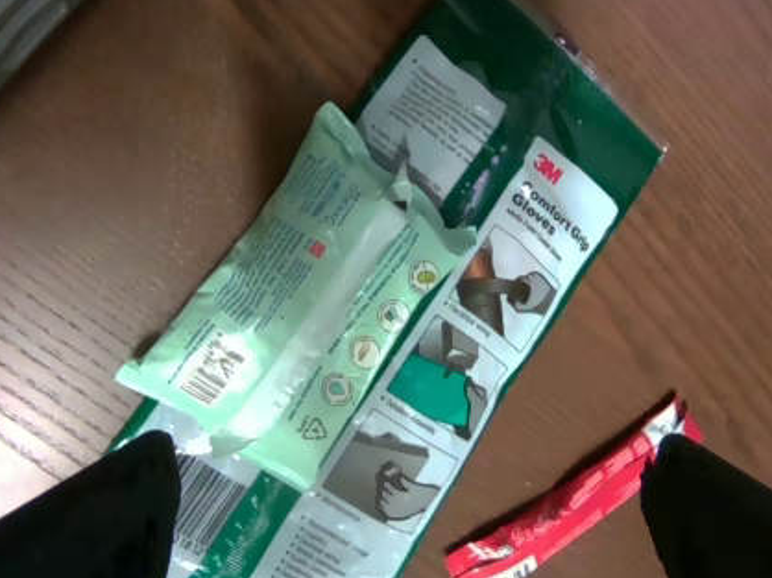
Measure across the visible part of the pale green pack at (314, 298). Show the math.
Physical size ≈ 13.1 cm
Opposite edges: (200, 448), (406, 180)
Size in pixels = √((406 - 200)² + (448 - 180)²) = 338 px
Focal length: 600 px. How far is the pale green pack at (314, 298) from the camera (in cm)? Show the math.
Depth = focal length × physical size / size in pixels = 600 × 13.1 / 338 = 23.3 cm
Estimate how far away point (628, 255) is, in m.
0.309
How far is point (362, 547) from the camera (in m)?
0.252
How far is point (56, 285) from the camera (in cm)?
22.3
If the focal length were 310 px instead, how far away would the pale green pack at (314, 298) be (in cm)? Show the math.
Depth = focal length × physical size / size in pixels = 310 × 13.1 / 338 = 12.0 cm
